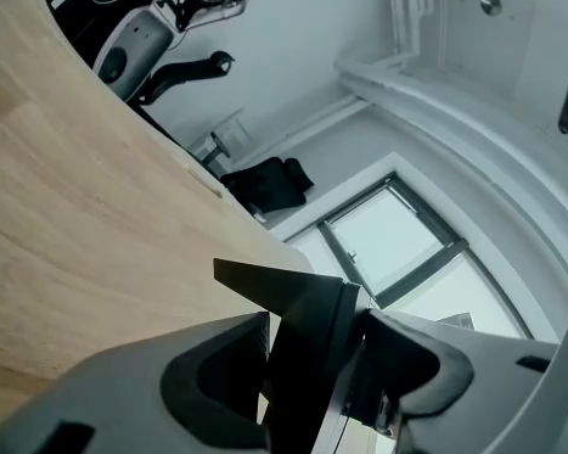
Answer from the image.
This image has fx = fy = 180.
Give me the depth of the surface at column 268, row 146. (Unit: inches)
approx. 68.9 inches
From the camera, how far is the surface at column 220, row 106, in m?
approx. 1.592 meters
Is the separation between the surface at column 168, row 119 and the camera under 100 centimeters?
nope
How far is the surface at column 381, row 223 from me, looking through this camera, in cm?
approx. 148.7 centimeters
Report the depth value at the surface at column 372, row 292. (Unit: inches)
approx. 50.6 inches
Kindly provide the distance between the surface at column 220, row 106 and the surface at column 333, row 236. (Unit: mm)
approx. 1655 millimeters
